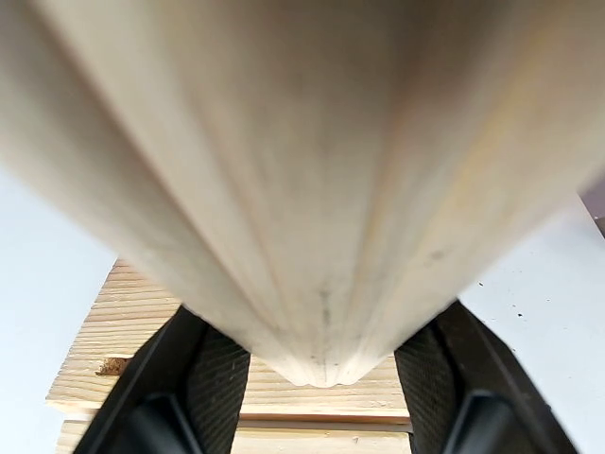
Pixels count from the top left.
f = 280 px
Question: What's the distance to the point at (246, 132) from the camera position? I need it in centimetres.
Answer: 4 cm, roughly.

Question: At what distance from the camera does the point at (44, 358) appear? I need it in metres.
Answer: The point at (44, 358) sits about 0.22 m away.

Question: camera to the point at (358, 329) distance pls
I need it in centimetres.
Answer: Estimated at 6 cm.

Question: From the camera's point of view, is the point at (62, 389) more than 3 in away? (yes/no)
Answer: Yes.

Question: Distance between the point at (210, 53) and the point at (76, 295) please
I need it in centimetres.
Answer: I get 30 cm.

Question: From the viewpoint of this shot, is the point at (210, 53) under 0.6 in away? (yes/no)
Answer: No.

